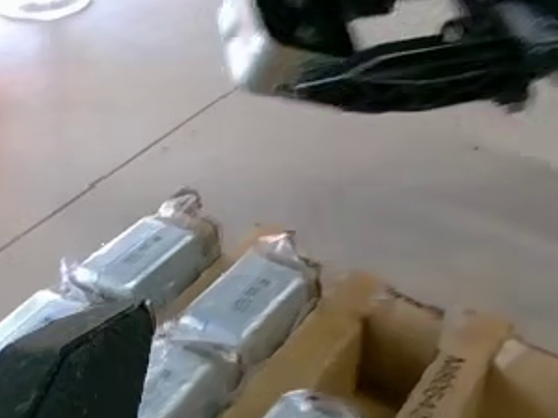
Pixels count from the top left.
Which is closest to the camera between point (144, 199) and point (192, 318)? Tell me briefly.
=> Point (192, 318), I think.
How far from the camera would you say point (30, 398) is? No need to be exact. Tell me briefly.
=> I'd estimate 0.07m.
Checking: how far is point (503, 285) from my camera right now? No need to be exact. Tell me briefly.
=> 0.30m from the camera.
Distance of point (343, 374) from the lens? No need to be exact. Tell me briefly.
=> About 0.24m from the camera.
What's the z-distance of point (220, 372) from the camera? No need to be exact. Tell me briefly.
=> Its depth is about 0.21m.
